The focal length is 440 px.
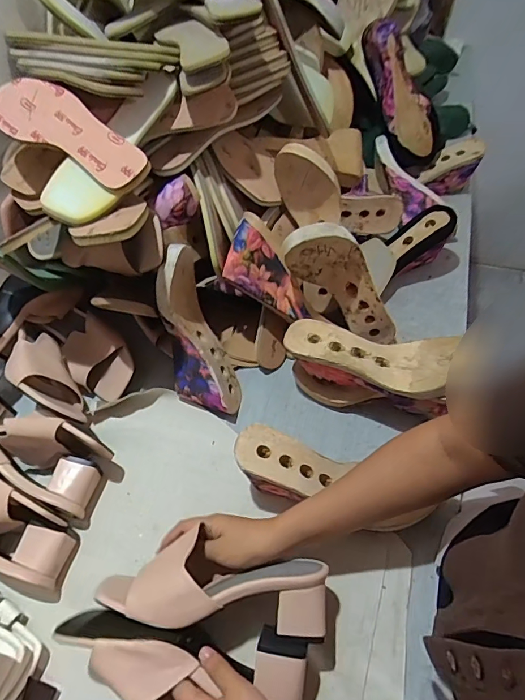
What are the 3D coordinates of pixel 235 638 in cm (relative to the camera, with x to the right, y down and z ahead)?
(-3.1, 32.6, 48.2)

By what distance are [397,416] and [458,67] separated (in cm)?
94.0

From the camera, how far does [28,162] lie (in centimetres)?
60.4

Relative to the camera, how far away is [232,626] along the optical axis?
0.488 meters

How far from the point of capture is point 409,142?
80.0 centimetres

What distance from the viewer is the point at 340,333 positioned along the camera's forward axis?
22.28 inches

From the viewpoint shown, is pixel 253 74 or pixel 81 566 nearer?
pixel 81 566

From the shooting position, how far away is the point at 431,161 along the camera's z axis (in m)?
0.811

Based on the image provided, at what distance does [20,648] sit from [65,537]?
110 millimetres

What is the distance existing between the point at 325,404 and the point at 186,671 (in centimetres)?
35.0

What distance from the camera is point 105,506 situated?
0.558 metres

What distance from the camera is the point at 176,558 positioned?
17.08 inches

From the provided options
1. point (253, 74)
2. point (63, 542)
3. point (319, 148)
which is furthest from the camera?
point (319, 148)

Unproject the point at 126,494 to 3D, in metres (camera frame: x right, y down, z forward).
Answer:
(-0.177, 0.188, 0.564)

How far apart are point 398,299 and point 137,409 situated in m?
0.443

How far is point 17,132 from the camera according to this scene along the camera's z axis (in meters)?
0.526

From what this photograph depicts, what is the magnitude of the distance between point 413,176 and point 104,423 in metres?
0.674

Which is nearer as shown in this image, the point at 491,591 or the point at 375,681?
the point at 491,591

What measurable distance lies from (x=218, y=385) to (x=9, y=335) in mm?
301

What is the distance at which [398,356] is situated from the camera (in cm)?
55.7

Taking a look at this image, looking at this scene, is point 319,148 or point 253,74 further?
point 319,148

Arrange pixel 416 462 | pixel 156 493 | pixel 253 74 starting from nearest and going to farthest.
pixel 416 462
pixel 156 493
pixel 253 74

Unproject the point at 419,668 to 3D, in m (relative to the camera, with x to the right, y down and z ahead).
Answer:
(0.163, 0.330, 0.439)
